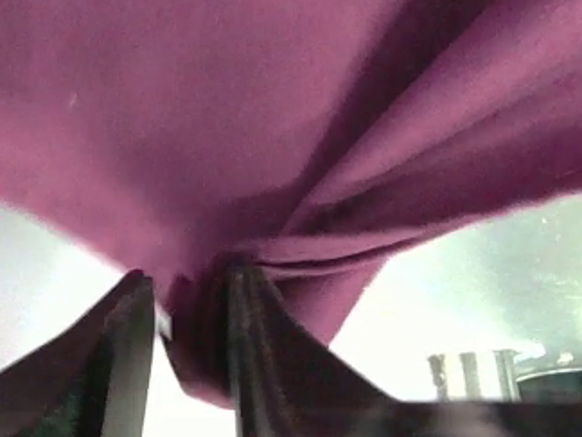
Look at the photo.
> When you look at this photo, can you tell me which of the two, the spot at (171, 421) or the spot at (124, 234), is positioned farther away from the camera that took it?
the spot at (171, 421)
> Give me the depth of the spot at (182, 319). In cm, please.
15.9 centimeters
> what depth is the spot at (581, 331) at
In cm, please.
37.3 centimeters
